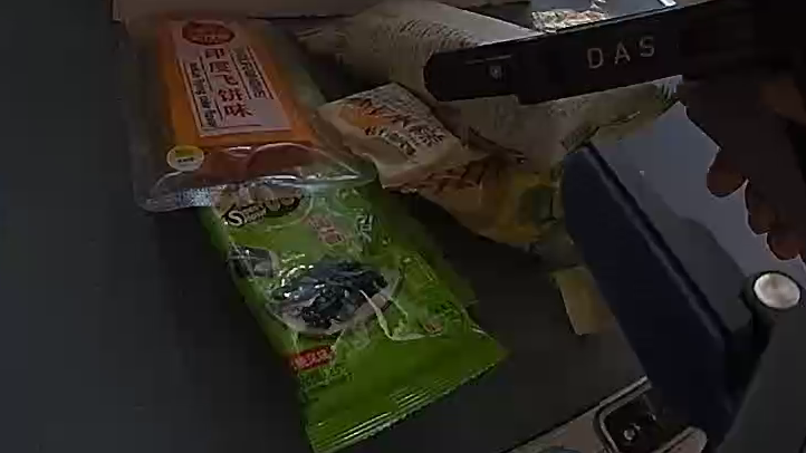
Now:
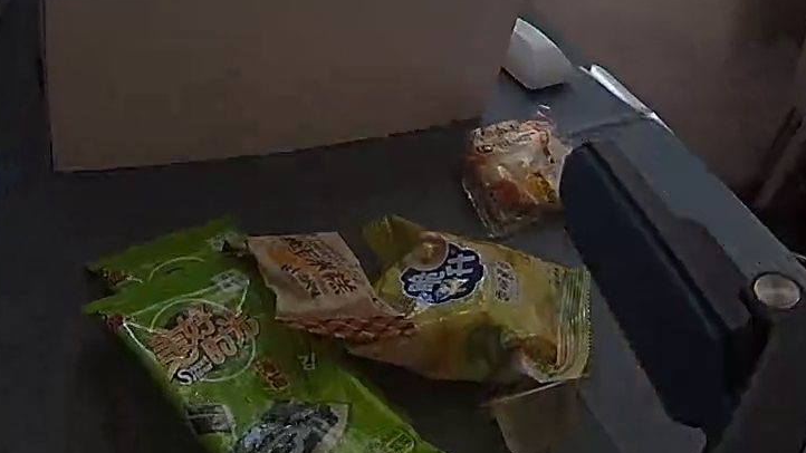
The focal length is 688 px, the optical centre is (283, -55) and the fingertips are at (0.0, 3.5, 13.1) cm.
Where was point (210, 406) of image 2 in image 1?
[255, 249]
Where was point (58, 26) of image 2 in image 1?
out of view
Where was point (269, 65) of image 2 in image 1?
out of view
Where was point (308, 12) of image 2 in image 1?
out of view
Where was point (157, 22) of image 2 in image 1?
out of view
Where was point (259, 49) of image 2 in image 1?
out of view
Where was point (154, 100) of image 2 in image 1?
out of view
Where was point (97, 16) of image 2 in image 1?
out of view
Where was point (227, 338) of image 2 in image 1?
[285, 188]
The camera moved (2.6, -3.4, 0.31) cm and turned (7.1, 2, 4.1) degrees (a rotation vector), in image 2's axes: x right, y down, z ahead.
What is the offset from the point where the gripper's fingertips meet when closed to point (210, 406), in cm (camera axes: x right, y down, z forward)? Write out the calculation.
Same point in image 1: (255, 249)
Lens distortion: too large to triangulate
Estimated depth ≈ 20.7 cm
Right of the camera ≈ -2.6 cm
Down from the camera ≈ 16.7 cm
From the fingertips = (right, down, depth) − fingertips = (-2.6, 16.7, 20.7) − (0.0, 3.5, 13.1) = (-2.6, 13.2, 7.6) cm
Between the fingers? no
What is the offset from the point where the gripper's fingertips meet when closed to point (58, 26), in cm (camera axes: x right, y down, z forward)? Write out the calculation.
Same point in image 1: out of view, so can't triangulate
Estimated depth ≈ 31.0 cm
Right of the camera ≈ -10.6 cm
Down from the camera ≈ 3.8 cm
From the fingertips = (right, down, depth) − fingertips = (-10.6, 3.8, 31.0) − (0.0, 3.5, 13.1) = (-10.6, 0.3, 17.9) cm
Between the fingers? no
